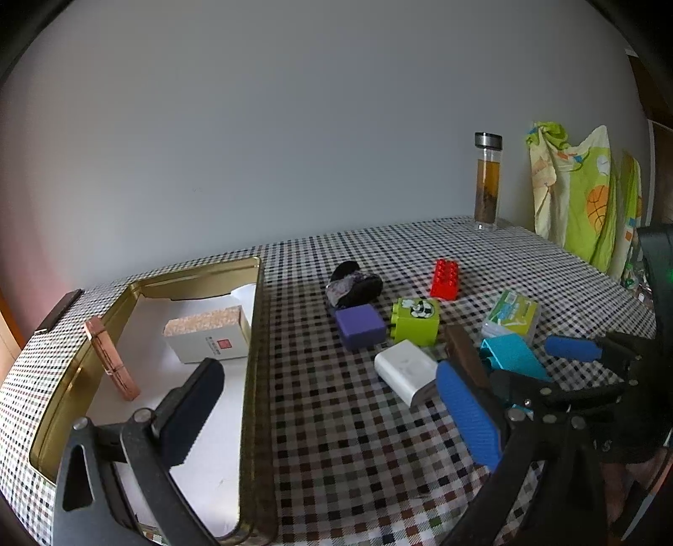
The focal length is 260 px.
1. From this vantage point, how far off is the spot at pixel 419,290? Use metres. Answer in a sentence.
It's about 0.293 m away.
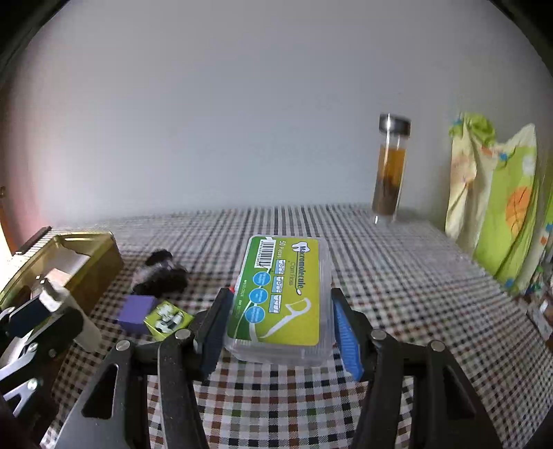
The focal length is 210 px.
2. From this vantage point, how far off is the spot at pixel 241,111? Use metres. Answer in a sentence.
It's about 0.338 m away.
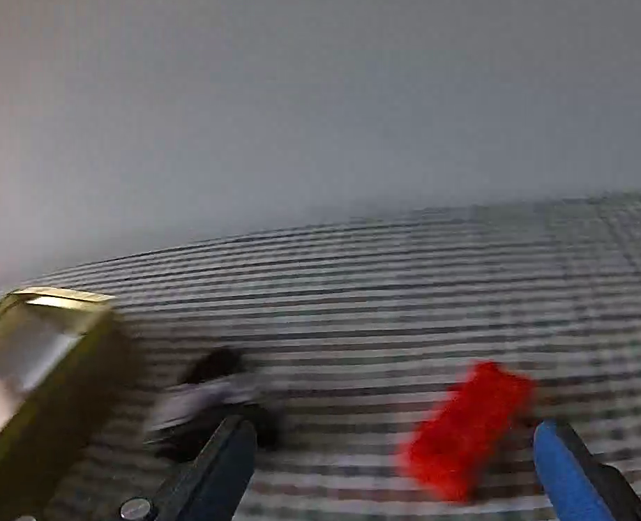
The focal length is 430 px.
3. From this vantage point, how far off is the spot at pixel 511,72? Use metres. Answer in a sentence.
It's about 0.305 m away.
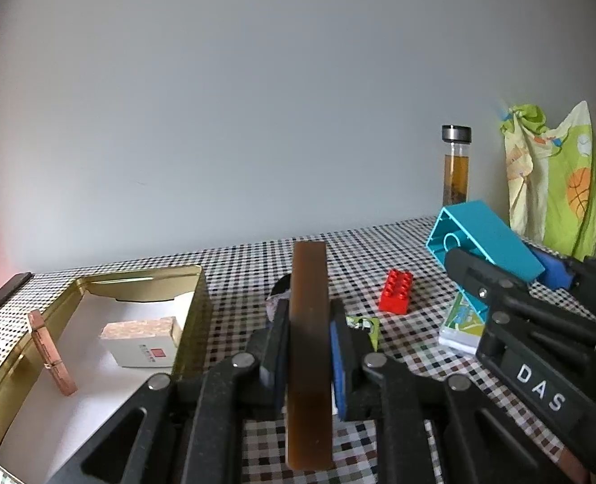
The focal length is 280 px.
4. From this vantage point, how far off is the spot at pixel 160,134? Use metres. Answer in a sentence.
It's about 0.402 m away.
